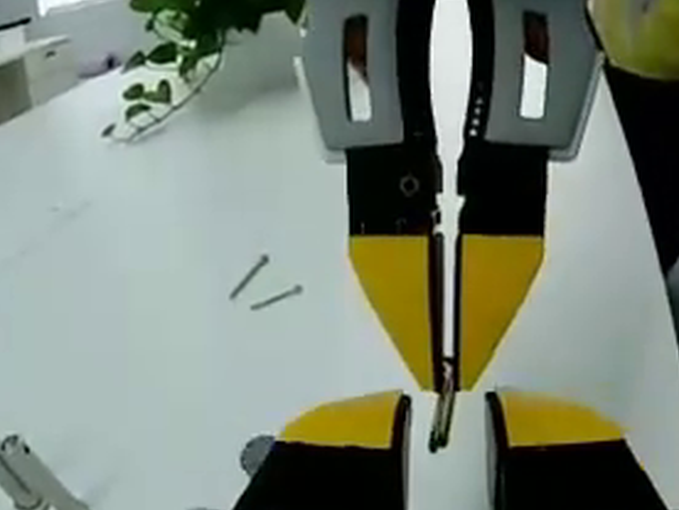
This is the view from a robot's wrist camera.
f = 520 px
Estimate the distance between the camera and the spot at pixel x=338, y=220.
It's about 44.2 cm away.
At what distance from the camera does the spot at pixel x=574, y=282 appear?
32.6 cm.
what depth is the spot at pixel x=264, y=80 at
82.1 cm from the camera.
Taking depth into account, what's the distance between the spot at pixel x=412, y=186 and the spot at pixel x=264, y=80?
Looks like 75.9 cm.
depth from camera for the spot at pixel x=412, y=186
The camera is 12.5 cm from the spot at pixel x=412, y=186.
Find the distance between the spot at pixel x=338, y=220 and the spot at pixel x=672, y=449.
I'd say 31.4 cm.
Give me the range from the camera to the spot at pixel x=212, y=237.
44.7 cm.
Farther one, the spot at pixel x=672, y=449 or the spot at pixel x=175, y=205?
The spot at pixel x=175, y=205, by depth.
